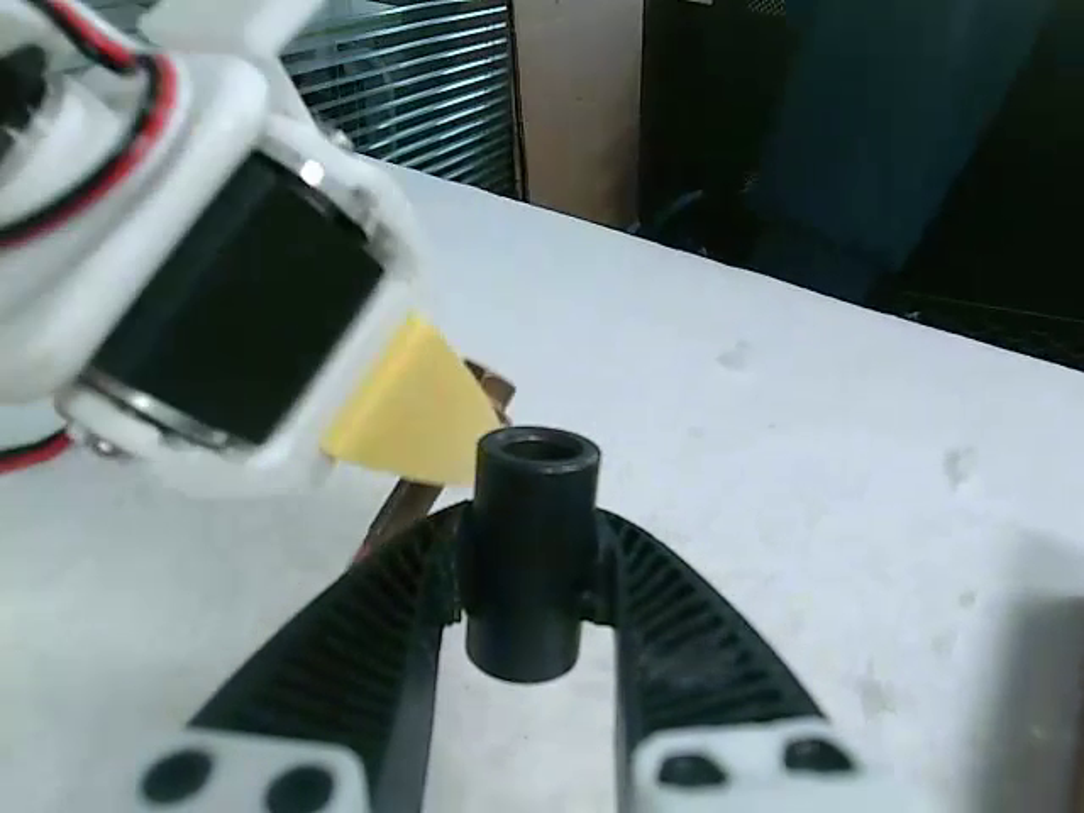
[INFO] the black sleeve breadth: 22mm
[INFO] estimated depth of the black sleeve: 114mm
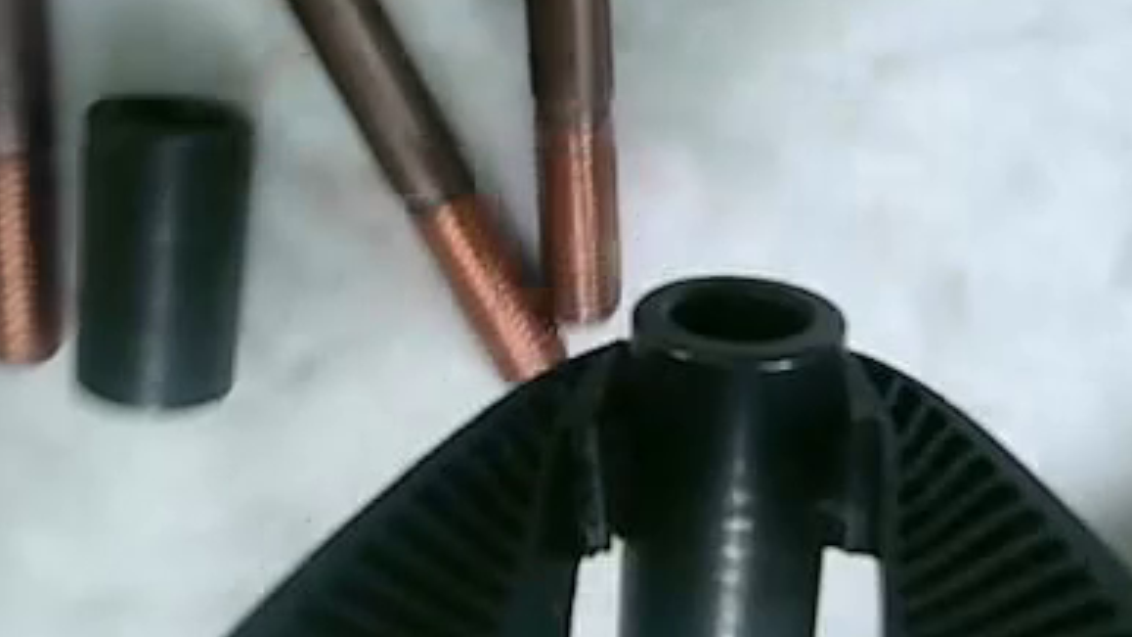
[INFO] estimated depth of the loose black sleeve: 144mm
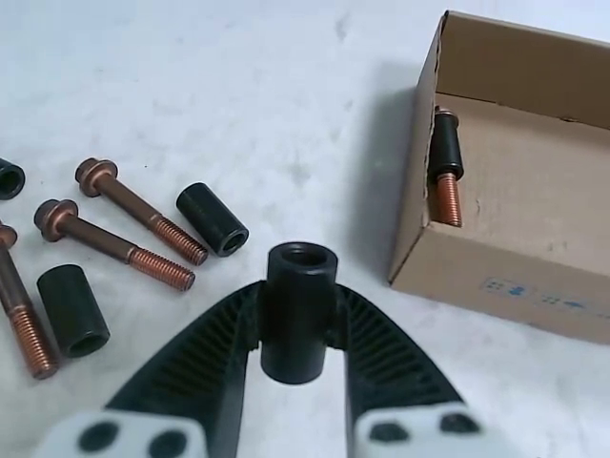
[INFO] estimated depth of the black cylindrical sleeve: 118mm
